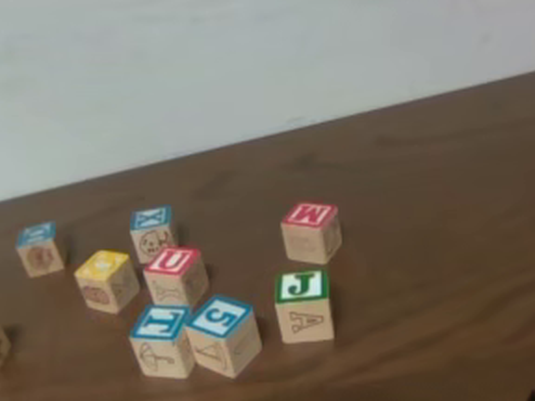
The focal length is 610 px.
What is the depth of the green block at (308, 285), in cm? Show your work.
Real size ≈ 2.9 cm
Opposite edges: (278, 289), (328, 283)
Apparent size = √((328 - 278)² + (289 - 283)²) = 50 px
Distance = focal length × real size / apparent size = 610 × 2.9 / 50 = 35.4 cm
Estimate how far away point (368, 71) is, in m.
0.594
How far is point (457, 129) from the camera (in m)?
0.536
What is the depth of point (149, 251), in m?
0.459
